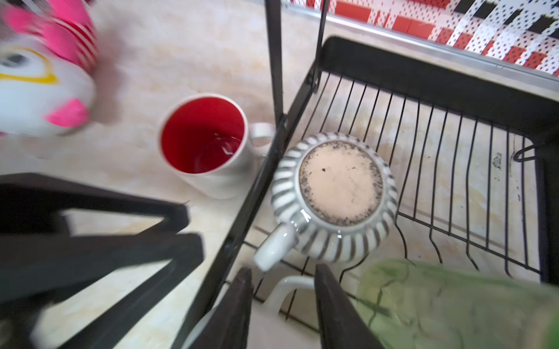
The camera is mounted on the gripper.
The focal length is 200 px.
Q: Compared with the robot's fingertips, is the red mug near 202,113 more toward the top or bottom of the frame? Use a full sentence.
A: The red mug near 202,113 is nearer the top of the frame than the robot's fingertips.
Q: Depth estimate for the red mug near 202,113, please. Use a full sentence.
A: The camera depth at the red mug near 202,113 is 8.5 in.
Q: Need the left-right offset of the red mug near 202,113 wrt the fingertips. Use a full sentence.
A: Laterally, the red mug near 202,113 lies away from the gripper tips by 3.5 in left.
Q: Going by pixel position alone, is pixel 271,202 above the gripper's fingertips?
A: Yes.
